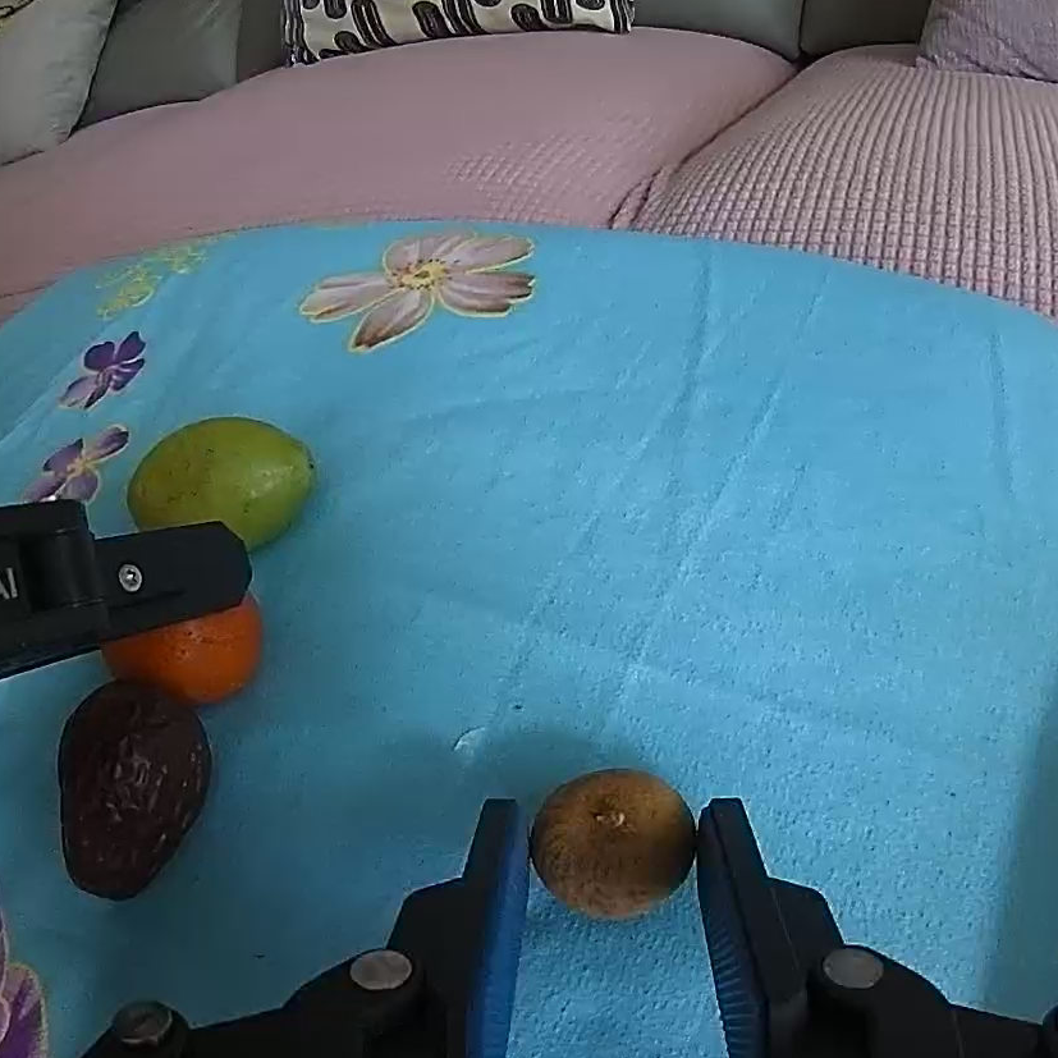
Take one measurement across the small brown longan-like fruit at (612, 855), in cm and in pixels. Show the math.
Real size ≈ 2.4 cm
Opposite edges: (612, 769), (612, 919)
Apparent size = 919 - 769 = 150 px
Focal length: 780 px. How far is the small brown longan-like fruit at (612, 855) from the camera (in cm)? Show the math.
Depth = focal length × real size / apparent size = 780 × 2.4 / 150 = 12.5 cm
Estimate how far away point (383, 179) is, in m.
0.38
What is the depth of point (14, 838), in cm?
14.2
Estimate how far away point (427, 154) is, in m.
0.39
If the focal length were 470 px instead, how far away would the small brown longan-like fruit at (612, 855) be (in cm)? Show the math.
Depth = focal length × real size / apparent size = 470 × 2.4 / 150 = 7.5 cm
